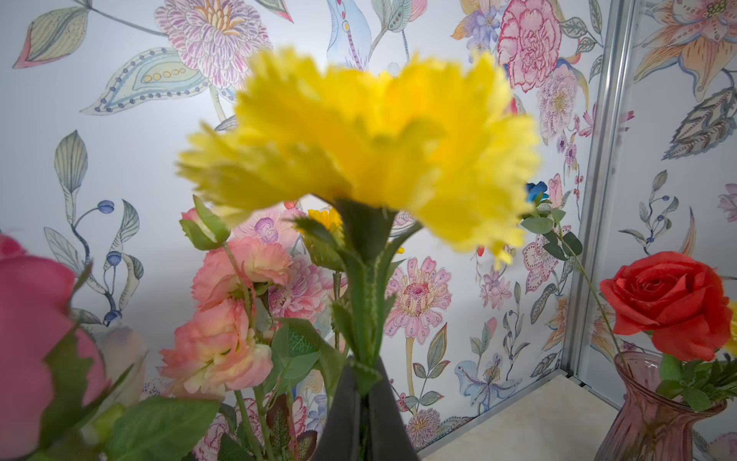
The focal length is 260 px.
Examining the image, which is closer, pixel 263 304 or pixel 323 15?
pixel 263 304

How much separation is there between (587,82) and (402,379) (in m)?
0.673

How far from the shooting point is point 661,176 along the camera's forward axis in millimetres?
508

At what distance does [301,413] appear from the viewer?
1.221 ft

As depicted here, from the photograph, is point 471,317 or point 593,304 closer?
point 471,317

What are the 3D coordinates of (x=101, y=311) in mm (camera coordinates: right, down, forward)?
(-263, 81, 258)

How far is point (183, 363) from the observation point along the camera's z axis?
0.513 ft

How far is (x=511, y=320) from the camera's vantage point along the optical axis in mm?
559

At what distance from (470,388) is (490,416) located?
0.080m

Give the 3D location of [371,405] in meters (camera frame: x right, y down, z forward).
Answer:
(0.002, 0.046, 0.070)

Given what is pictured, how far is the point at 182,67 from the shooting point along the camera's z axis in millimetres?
255

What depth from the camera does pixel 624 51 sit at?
52.5cm

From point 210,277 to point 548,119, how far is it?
61.4cm

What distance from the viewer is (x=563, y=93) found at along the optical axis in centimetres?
51.3

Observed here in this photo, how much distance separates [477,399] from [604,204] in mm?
497

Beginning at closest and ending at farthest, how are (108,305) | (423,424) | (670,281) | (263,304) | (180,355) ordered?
(180,355)
(263,304)
(670,281)
(108,305)
(423,424)

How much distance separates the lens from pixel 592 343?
0.641 metres
